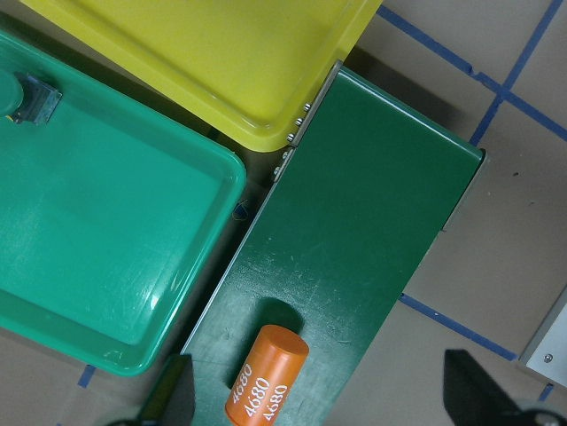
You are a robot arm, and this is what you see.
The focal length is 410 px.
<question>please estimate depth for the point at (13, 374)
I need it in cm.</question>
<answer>42.5 cm</answer>
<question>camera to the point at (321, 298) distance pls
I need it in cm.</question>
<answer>37.1 cm</answer>
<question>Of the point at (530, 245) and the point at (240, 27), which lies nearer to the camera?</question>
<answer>the point at (240, 27)</answer>
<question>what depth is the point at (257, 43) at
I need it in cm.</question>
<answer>39.2 cm</answer>
